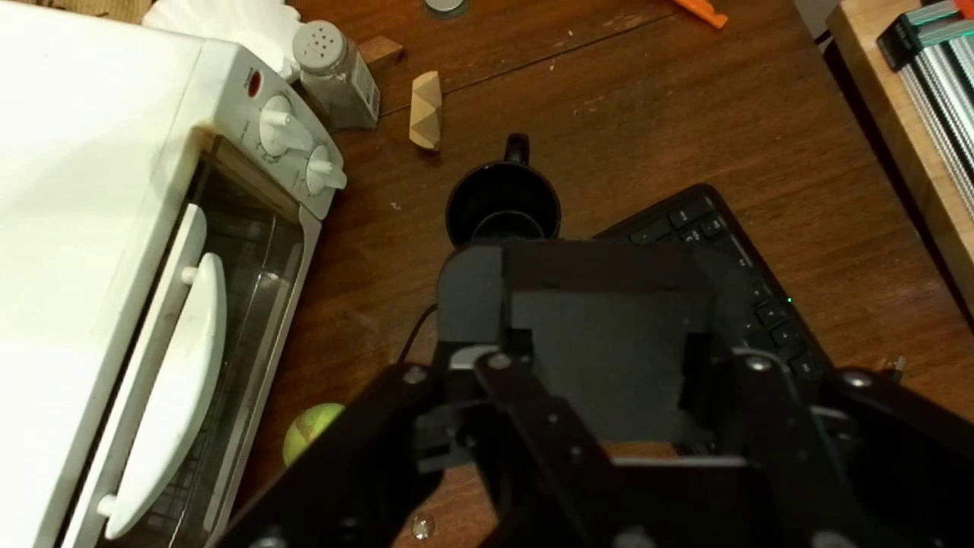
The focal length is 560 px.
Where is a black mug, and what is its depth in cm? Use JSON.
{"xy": [502, 206], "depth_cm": 47.5}
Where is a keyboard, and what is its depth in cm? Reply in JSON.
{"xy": [691, 219], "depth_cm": 46.2}
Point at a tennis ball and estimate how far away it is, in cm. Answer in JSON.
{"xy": [309, 417], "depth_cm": 41.7}
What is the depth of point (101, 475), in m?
0.274
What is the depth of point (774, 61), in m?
0.506
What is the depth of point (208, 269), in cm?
29.7
